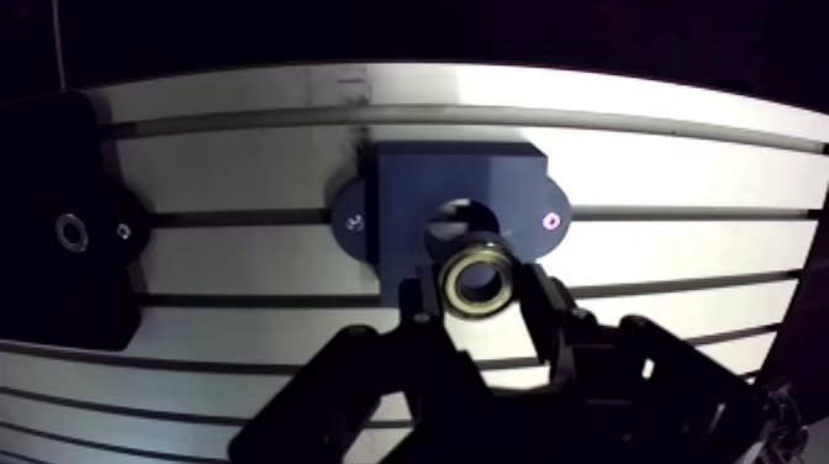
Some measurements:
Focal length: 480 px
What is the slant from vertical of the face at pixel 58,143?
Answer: Approximately 88°.
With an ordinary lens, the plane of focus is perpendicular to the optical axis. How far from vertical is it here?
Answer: Approximately 65°.
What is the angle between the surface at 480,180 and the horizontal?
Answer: Approximately 3°.
